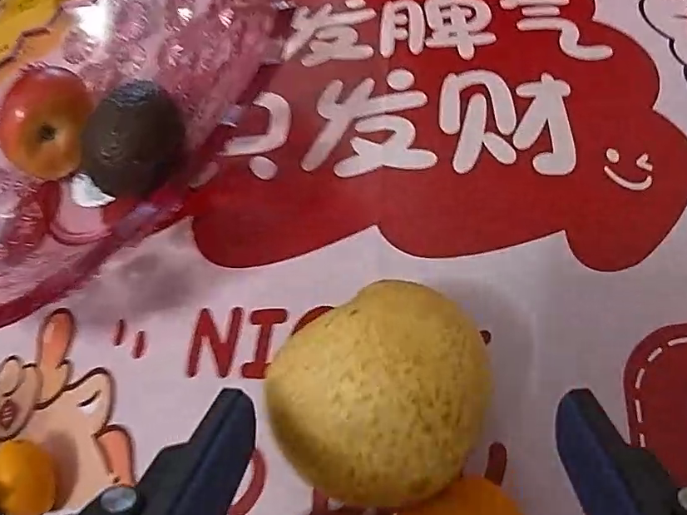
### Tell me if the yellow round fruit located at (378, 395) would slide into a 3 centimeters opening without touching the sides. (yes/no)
no

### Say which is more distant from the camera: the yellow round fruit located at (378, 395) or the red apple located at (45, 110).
red apple

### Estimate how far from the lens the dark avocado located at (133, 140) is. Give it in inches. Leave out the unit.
8.1

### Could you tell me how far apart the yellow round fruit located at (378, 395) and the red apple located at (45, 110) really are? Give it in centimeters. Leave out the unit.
25.6

